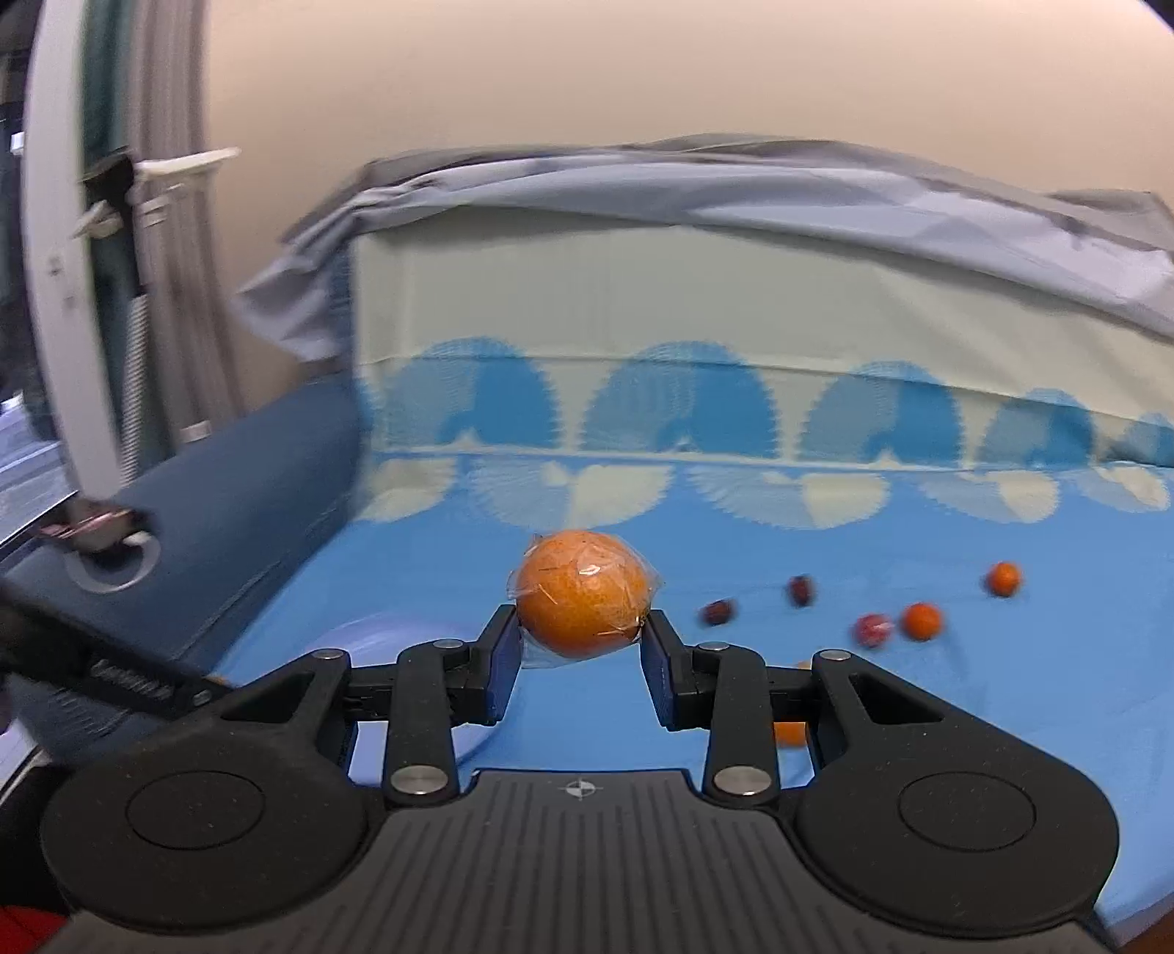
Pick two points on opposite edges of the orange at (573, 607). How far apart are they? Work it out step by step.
Real size ≈ 3.4 cm
Opposite edges: (553, 649), (610, 535)
Apparent size = √((610 - 553)² + (649 - 535)²) = 127 px
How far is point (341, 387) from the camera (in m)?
0.779
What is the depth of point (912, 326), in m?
0.649
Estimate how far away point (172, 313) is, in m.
0.735
